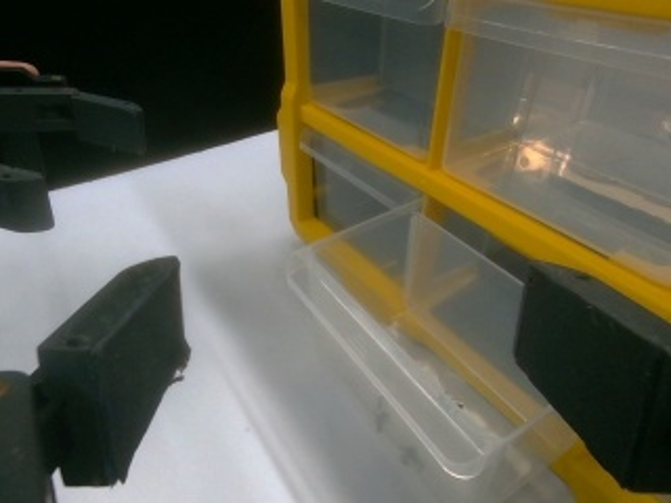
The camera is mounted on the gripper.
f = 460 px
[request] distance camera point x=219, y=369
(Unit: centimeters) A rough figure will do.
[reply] ~28 cm
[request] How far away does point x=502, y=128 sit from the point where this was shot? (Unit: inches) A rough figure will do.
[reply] ~8 in
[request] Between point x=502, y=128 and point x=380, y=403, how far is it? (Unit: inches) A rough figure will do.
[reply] ~6 in
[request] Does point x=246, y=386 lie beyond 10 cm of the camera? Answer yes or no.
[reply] yes
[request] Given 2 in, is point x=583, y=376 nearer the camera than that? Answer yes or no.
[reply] no
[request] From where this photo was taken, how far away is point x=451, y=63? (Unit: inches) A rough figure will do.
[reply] ~8 in
